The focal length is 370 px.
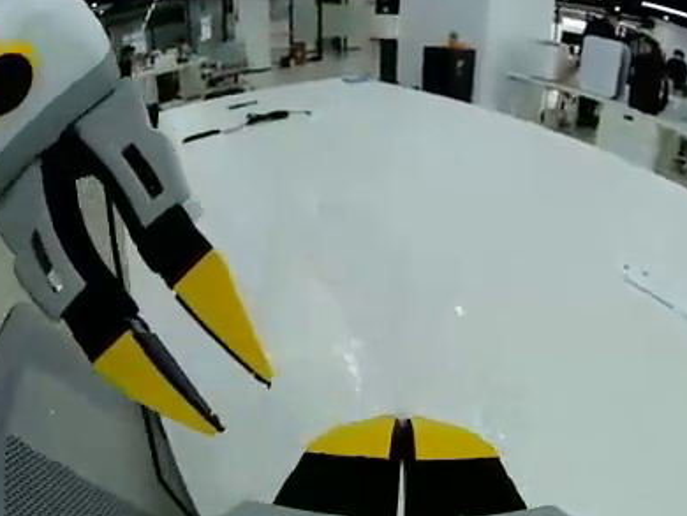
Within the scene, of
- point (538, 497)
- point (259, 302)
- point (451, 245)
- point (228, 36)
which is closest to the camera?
point (538, 497)

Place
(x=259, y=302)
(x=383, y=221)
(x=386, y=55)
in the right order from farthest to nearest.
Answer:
(x=386, y=55), (x=383, y=221), (x=259, y=302)

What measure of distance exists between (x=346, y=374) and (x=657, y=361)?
351 mm

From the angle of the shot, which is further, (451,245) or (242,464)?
(451,245)

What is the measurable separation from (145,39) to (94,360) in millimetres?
6853

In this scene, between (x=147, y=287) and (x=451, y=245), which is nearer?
(x=147, y=287)

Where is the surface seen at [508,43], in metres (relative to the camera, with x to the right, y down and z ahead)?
(1.158, -1.581, 2.202)

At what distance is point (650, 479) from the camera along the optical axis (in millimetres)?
198

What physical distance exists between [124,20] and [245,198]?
662.9 cm

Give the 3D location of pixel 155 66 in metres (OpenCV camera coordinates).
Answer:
(-2.828, -2.678, 4.396)

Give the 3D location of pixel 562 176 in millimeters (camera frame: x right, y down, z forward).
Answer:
(487, -181, 717)

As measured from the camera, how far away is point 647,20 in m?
2.991

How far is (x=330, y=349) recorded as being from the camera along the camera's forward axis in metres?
0.370

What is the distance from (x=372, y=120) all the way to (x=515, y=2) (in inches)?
81.98

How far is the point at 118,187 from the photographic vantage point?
11.9 cm

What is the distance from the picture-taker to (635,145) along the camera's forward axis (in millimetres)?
1649

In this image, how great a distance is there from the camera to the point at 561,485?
0.223 metres

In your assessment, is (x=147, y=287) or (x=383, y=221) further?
(x=383, y=221)

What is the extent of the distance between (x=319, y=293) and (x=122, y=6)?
7.015 meters

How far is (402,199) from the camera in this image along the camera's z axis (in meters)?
0.628

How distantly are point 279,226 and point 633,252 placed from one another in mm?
574

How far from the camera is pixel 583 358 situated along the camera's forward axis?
12.85 inches

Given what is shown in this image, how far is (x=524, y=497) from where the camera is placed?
0.732 ft
